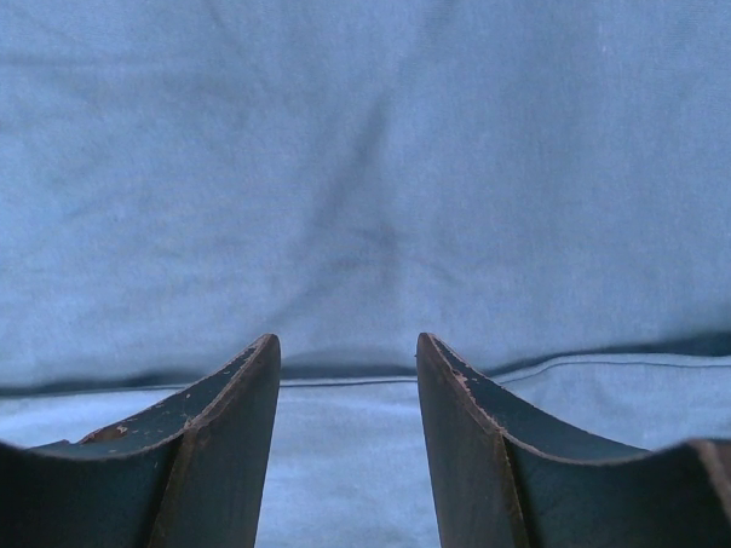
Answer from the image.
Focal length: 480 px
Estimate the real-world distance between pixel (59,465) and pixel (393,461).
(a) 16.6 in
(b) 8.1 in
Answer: (b) 8.1 in
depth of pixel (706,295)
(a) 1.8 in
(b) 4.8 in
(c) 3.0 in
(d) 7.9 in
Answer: (d) 7.9 in
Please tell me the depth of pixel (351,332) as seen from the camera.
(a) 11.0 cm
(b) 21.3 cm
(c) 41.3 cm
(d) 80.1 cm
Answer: (b) 21.3 cm
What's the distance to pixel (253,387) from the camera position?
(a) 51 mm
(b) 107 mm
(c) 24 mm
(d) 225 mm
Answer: (b) 107 mm
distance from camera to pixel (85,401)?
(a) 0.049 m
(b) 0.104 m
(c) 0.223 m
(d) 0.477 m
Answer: (c) 0.223 m
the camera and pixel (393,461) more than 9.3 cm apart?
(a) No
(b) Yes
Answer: (b) Yes
